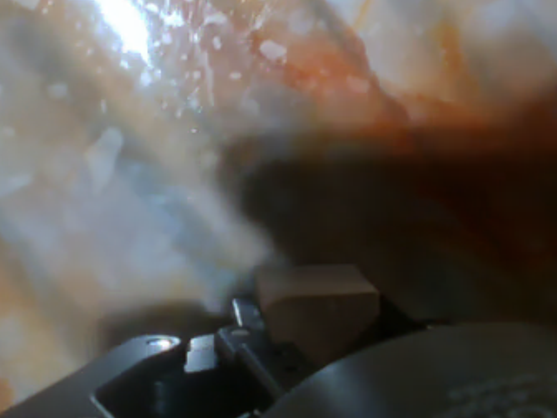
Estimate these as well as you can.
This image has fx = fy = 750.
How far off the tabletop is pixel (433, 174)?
Roughly 0.0 cm
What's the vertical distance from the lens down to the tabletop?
Roughly 21.5 cm
